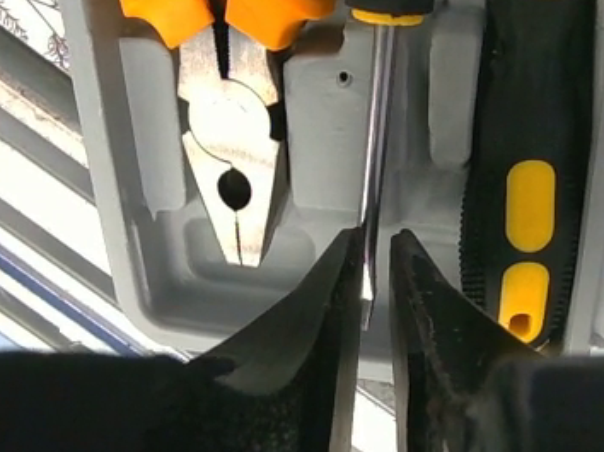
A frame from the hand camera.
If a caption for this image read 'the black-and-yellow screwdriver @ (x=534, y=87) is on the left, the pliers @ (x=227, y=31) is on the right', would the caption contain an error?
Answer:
yes
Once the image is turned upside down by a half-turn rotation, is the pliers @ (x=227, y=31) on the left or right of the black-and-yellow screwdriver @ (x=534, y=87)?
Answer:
right
